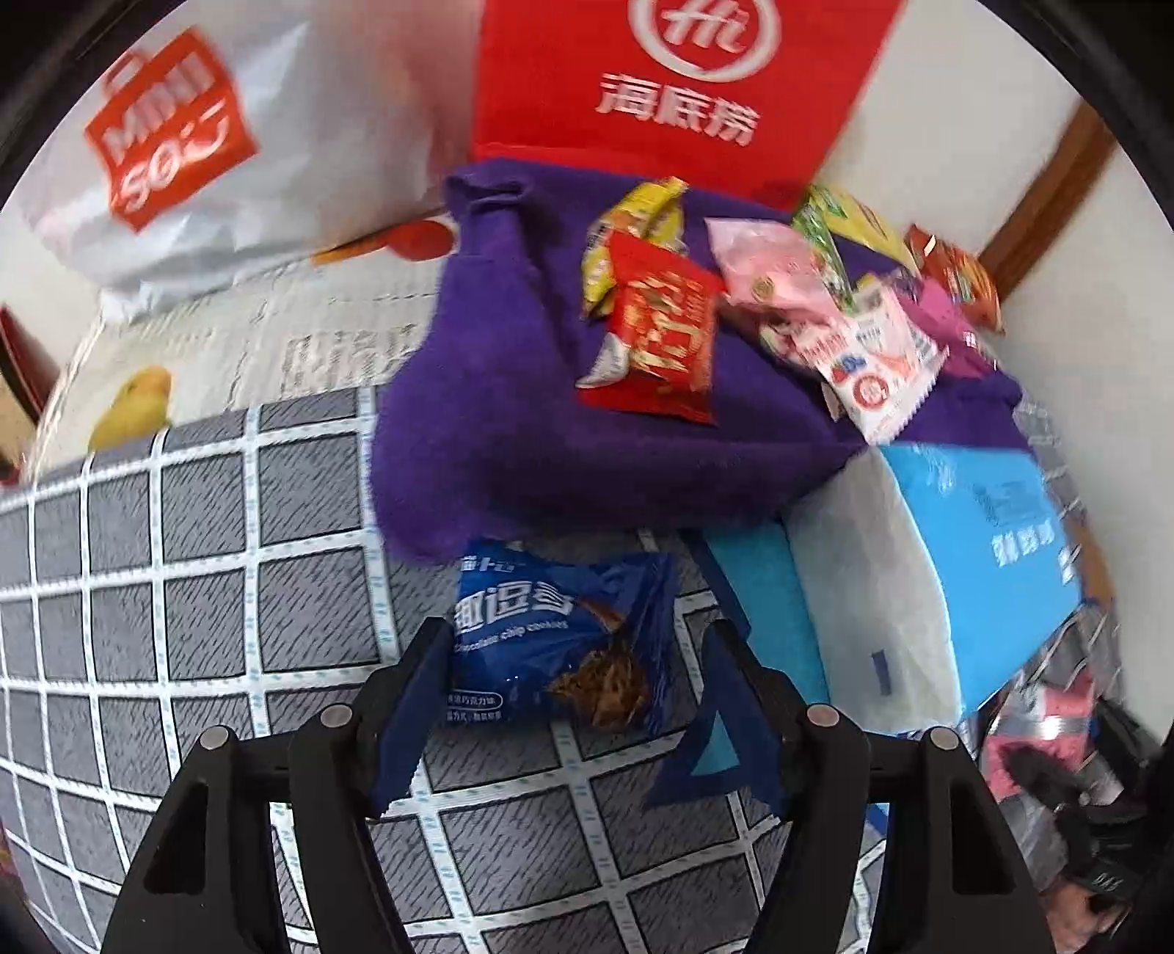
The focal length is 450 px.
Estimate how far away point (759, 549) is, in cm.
14.9
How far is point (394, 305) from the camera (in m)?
0.18
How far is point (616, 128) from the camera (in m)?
0.18
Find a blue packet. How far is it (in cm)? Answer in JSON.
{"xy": [552, 641], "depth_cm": 10.8}
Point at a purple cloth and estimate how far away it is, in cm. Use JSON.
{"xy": [486, 442], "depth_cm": 10.8}
